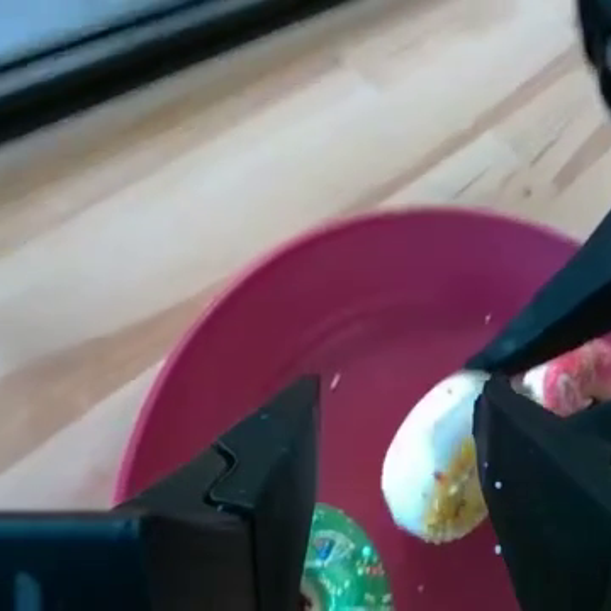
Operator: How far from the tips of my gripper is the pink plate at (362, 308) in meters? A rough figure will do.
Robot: About 0.07 meters.
